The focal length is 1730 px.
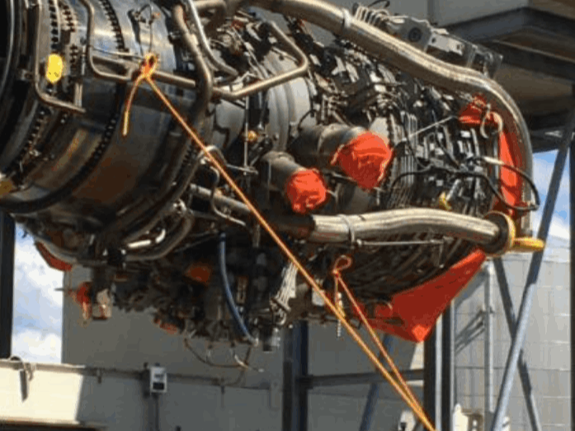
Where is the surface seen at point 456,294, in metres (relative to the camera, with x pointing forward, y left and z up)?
(12.47, -1.21, -0.57)

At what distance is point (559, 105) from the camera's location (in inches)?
887

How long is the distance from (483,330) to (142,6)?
19.3m

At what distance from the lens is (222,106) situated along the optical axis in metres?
9.88

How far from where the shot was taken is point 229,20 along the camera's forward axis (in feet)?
34.1

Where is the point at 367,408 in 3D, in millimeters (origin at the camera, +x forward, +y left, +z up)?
(21789, -1004, -2427)

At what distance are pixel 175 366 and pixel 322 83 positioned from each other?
14.2 m

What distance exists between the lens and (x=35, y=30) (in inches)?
351

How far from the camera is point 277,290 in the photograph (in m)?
10.6

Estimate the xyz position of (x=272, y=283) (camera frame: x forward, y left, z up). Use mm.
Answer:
(10604, 91, -415)

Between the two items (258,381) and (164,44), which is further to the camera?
(258,381)

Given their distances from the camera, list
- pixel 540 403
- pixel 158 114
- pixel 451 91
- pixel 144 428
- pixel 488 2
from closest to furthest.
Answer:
pixel 158 114
pixel 451 91
pixel 488 2
pixel 144 428
pixel 540 403

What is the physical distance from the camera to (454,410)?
67.3 feet

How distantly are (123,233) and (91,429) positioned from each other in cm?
1188

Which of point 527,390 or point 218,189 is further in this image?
point 527,390

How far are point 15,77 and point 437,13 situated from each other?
10.8 metres

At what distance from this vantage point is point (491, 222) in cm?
1185

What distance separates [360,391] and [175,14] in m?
17.4

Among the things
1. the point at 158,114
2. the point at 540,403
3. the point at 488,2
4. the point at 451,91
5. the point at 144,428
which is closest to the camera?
the point at 158,114

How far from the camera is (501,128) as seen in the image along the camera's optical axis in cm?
1205

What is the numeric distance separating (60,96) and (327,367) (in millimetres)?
16732

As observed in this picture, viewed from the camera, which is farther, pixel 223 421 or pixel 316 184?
pixel 223 421

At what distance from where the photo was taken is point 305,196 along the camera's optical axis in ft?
32.6
